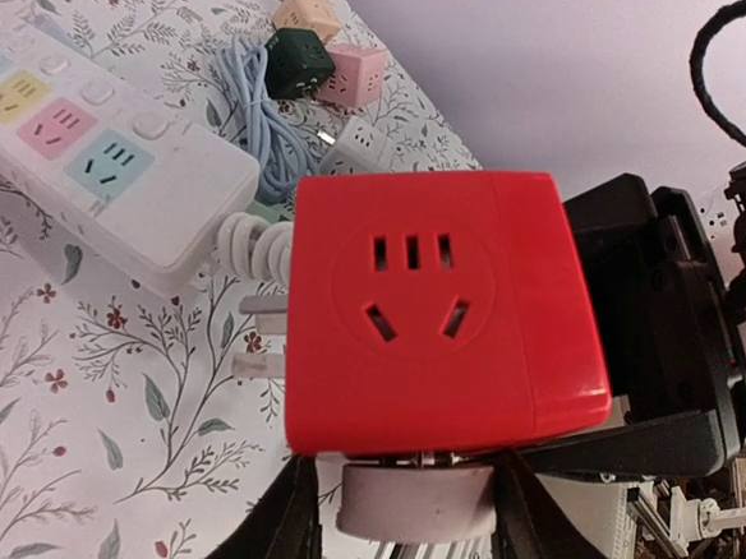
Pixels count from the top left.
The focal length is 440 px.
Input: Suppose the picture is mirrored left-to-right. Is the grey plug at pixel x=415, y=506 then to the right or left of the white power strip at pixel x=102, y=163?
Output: left
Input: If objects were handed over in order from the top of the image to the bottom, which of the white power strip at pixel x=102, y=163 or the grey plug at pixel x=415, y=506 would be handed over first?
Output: the white power strip
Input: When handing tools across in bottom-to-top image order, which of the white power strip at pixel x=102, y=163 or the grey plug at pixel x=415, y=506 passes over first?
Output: the grey plug
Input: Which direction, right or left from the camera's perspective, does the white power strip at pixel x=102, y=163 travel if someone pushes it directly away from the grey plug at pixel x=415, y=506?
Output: left
